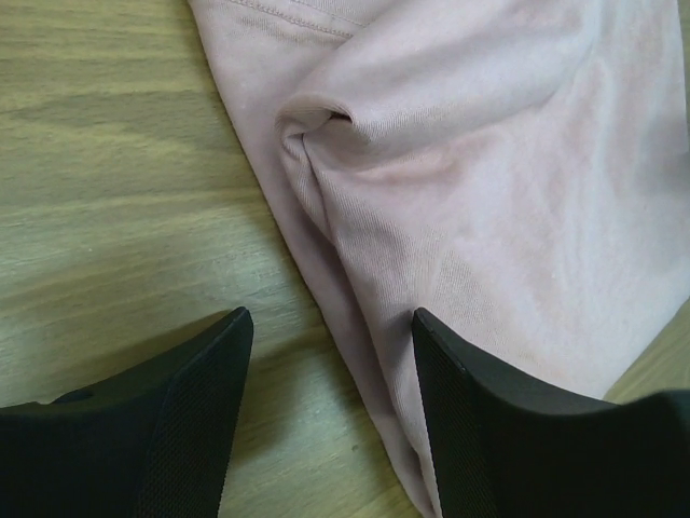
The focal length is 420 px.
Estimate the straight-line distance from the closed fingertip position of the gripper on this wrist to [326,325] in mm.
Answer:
22

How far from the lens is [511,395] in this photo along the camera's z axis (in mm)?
73

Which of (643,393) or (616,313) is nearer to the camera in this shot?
(616,313)

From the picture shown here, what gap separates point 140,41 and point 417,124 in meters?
0.100

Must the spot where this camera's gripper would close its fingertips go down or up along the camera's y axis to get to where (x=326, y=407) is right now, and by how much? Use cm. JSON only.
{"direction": "down", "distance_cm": 3.8}

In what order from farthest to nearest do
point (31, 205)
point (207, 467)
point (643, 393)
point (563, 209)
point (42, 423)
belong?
point (643, 393) → point (563, 209) → point (31, 205) → point (207, 467) → point (42, 423)

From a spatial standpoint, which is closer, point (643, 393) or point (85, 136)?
point (85, 136)

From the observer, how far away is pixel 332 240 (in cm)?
14.7

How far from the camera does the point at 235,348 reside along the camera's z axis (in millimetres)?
123

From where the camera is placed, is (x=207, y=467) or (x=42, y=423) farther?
(x=207, y=467)

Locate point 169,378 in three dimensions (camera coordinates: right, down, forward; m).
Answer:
(-0.036, 0.023, 0.085)

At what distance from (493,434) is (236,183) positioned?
125 millimetres

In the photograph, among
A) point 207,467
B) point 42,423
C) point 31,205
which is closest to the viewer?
point 42,423

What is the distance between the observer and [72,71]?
133mm

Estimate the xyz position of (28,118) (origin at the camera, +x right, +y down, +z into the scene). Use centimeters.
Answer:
(-9.7, -4.4, 12.6)

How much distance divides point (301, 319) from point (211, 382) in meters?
0.064

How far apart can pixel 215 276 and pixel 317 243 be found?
0.128 feet

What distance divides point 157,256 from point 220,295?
0.081 ft

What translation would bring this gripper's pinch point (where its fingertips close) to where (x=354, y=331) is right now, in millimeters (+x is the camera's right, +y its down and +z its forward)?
(9, 8, 16)

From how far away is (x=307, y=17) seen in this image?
6.49 inches

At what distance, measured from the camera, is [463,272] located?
0.538 ft

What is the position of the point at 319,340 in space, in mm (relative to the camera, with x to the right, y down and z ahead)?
(-11, 30, 168)

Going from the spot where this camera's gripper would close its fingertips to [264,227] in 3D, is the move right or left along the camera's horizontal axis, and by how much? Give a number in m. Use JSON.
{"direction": "left", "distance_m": 0.025}

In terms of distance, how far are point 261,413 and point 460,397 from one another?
93mm

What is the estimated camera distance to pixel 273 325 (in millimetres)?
159

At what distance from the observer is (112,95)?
0.138 metres

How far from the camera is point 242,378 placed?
5.09 inches
